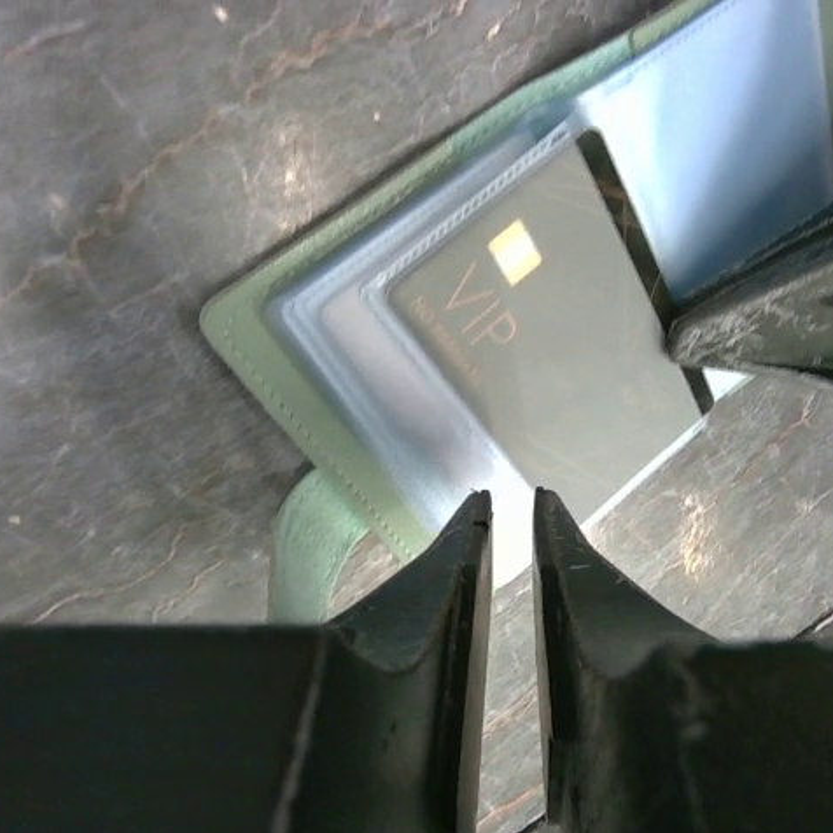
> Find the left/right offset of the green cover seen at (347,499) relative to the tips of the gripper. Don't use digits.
left: four centimetres
